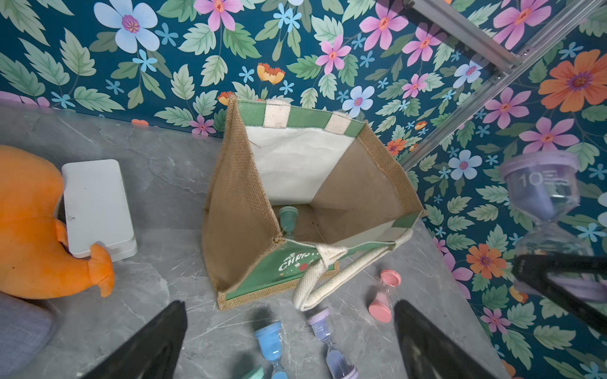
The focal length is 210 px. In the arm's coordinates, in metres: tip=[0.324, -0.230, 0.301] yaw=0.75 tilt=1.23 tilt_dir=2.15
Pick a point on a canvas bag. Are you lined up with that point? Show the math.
Canvas bag: at (310, 159)
Going straight down, the gripper lands at: (207, 364)
Gap right in the picture ≈ 0.099 m
Gap up in the picture ≈ 0.287 m
Picture right, in the arm's axes = (cos(yaw), sin(yaw)) = (cos(0.75), sin(0.75)) = (0.732, 0.682)
Picture up, in the arm's axes = (-sin(yaw), cos(yaw)) = (-0.682, 0.732)
Move = gap right * picture right + gap up * picture up = 0.099 * (0.732, 0.682) + 0.287 * (-0.682, 0.732) = (-0.123, 0.278) m
New position = tip + move = (0.324, -0.230) + (-0.123, 0.278) = (0.201, 0.048) m
Length of the move = sqrt((-0.123)^2 + 0.278^2) = 0.304 m
Lined up (within 0.02 m)? 0.304 >= 0.02, so no
